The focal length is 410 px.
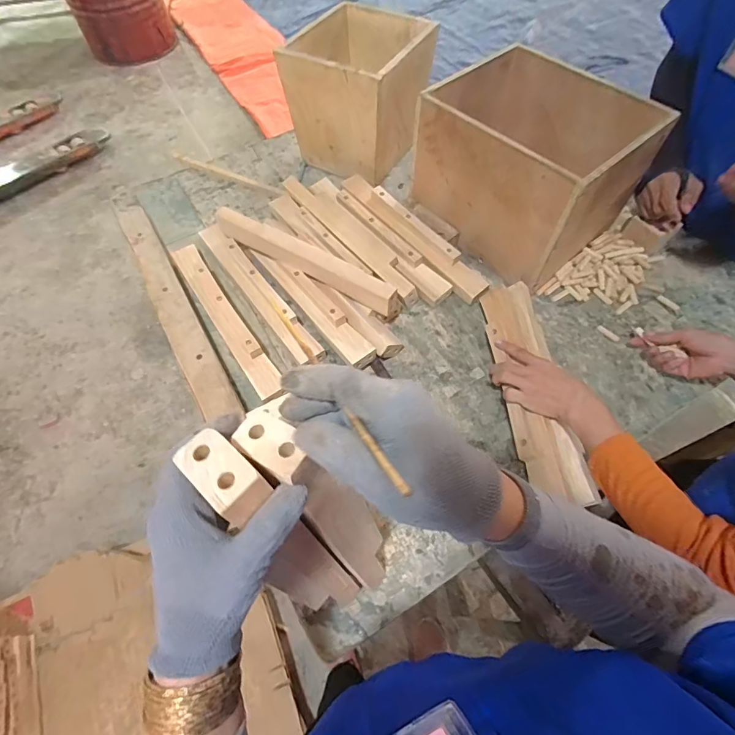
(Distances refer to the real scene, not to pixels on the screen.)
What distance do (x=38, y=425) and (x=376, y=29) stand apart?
1684mm

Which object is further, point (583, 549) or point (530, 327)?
point (530, 327)

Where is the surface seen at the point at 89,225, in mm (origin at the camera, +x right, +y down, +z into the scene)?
(-1384, -708, 2057)

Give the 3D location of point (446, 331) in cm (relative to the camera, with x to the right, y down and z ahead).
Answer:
(14.0, -6.5, 73.3)

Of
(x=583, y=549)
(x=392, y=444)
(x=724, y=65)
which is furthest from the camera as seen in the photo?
(x=724, y=65)

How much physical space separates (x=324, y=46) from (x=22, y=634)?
5.339 feet

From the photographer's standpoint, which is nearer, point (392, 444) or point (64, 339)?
point (392, 444)

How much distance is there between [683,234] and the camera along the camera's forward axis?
81.4cm

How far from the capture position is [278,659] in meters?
1.06

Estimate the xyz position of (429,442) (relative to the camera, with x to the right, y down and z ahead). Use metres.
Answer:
(0.032, 0.039, 0.216)

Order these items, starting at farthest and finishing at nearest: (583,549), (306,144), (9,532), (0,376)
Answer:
1. (0,376)
2. (9,532)
3. (306,144)
4. (583,549)

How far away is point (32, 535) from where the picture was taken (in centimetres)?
133.5

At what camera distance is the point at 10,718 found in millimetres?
938

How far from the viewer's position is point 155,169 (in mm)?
2333

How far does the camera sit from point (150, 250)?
31.34 inches

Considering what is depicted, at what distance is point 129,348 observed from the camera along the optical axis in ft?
5.47

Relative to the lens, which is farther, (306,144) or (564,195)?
(306,144)

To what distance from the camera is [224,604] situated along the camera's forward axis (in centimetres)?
22.5

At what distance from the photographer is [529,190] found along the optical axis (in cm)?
62.9

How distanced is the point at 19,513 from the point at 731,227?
2.05 metres

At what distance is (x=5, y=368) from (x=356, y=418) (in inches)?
80.32

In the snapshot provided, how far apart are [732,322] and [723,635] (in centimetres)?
68.2

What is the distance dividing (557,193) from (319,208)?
0.43m
